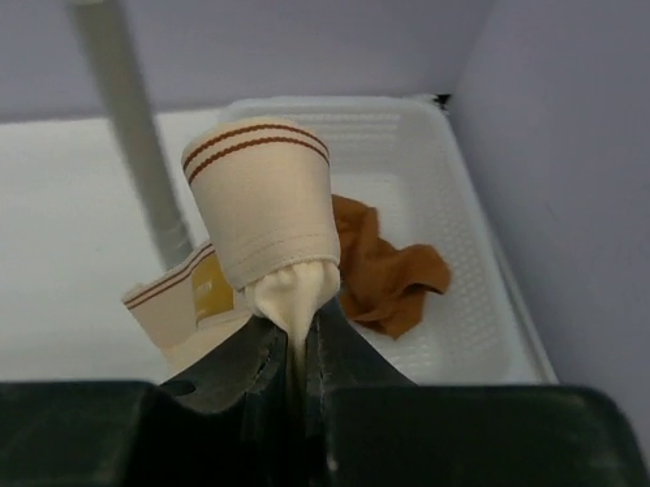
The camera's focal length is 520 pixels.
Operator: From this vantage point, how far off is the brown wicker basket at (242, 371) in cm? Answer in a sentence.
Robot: I don't see a brown wicker basket.
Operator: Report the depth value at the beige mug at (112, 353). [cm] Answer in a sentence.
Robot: I'd need a view that shows the beige mug, and this one doesn't.
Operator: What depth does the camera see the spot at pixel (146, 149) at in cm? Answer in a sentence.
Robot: The z-distance from the camera to the spot at pixel (146, 149) is 23.1 centimeters.
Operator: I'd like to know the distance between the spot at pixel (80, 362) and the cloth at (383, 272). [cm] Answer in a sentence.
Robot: A string stretched from the spot at pixel (80, 362) to the cloth at (383, 272) would measure 31.7 centimeters.
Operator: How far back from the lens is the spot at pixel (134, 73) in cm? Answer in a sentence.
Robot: Looking through the camera, the spot at pixel (134, 73) is about 19.6 centimeters away.
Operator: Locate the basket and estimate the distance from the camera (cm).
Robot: (494, 298), 50.5 centimeters
